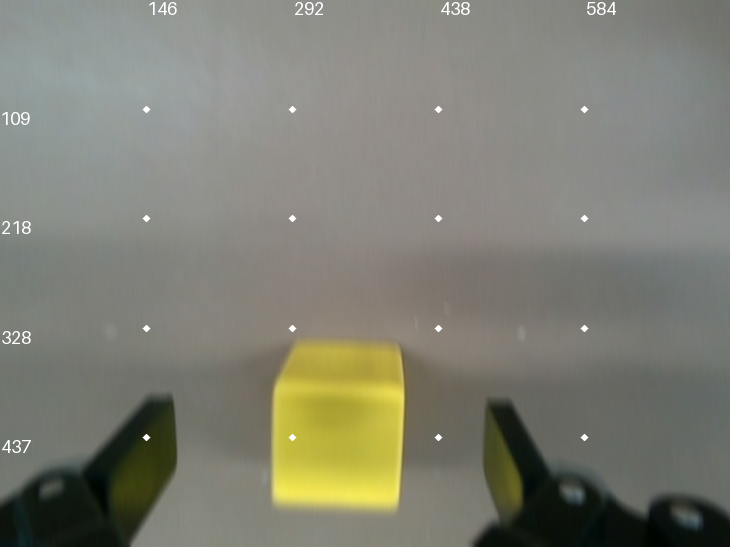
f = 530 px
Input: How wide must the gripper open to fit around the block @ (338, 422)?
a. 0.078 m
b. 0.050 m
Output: b
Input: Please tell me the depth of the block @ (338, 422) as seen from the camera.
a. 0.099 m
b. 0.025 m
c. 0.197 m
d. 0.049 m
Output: c
